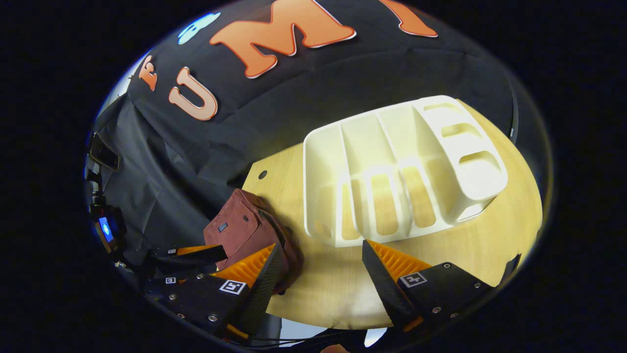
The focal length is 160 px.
point (195, 158) camera depth: 0.706 m
foreground pick, point (248, 176) vs point (214, 98): Point (214, 98)
lens-to-point (253, 239) distance: 0.414 m
point (331, 288) z distance from camera: 0.311 m
distance from camera to point (260, 213): 0.444 m
measured depth of point (291, 88): 0.430 m
Euclidean distance point (253, 239) to point (195, 158): 0.669 m
